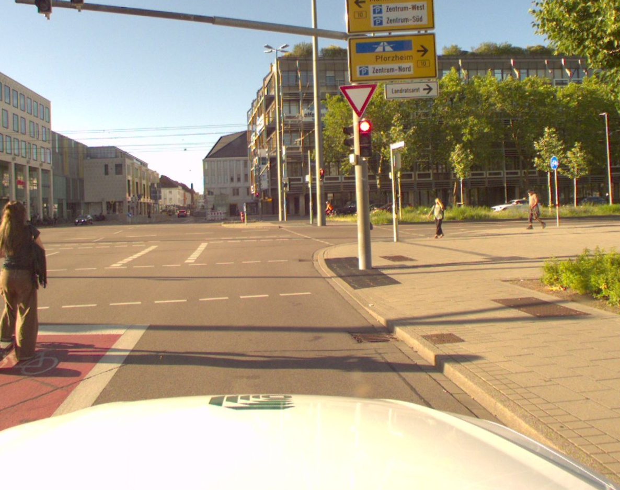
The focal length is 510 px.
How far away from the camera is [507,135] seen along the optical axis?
205 ft

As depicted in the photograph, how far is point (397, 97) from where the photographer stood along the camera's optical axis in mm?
11242

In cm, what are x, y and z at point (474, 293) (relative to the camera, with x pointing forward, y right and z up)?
(822, 243, -69)

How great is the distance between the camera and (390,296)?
8.29 meters

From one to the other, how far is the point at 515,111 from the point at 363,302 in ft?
200

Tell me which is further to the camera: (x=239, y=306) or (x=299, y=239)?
(x=299, y=239)

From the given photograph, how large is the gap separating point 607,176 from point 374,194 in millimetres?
28539

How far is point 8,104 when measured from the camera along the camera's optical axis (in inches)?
2572

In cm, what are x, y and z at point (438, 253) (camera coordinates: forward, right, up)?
(1416, 331, -18)

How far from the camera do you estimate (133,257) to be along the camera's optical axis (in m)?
14.7

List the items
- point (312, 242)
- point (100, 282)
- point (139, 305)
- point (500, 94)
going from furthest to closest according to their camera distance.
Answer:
point (500, 94), point (312, 242), point (100, 282), point (139, 305)

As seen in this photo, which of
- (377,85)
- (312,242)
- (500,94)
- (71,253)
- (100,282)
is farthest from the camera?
(500,94)

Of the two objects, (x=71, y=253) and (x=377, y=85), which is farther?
(x=71, y=253)

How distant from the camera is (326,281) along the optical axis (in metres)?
10.0

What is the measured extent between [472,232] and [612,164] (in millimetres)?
56176

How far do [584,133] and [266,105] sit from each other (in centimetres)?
3721

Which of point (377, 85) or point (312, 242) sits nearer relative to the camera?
point (377, 85)

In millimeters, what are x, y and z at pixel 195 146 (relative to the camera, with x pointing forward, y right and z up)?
(35869, -8465, 7074)

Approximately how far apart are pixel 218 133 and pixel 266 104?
31438mm

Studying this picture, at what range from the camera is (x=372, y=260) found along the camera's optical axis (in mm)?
13047

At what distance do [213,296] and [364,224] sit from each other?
22532 millimetres

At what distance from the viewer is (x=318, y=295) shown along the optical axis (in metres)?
8.44

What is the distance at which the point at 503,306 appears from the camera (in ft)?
23.5
